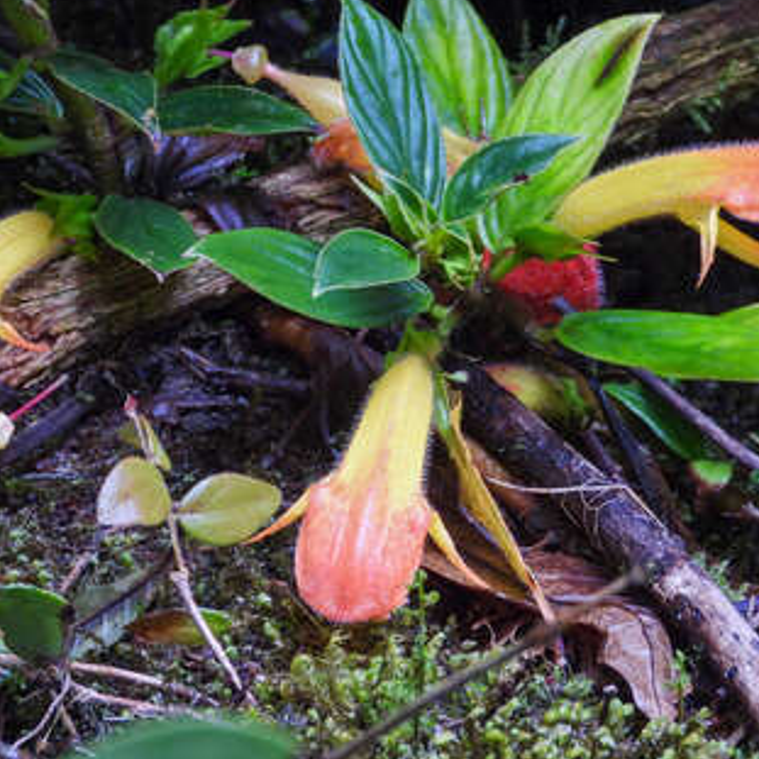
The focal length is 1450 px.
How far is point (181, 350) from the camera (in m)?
0.405
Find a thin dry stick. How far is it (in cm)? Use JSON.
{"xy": [15, 660], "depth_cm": 30.6}
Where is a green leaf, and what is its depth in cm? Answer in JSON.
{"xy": [682, 345], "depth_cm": 33.8}
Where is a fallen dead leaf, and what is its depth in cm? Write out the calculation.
Pixel: (604, 618)
Edges: (450, 528), (674, 674)
Apparent span = sqrt((674 - 450)^2 + (674 - 528)^2) = 267 px
True span: about 6.0 cm
Depth = focal length * true span / apparent span = 1450 * 6.0 / 267 = 32.6 cm
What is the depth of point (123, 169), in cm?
38.6
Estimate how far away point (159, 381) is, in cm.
40.0
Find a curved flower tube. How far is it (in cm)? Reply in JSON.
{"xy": [718, 189], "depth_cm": 34.7}
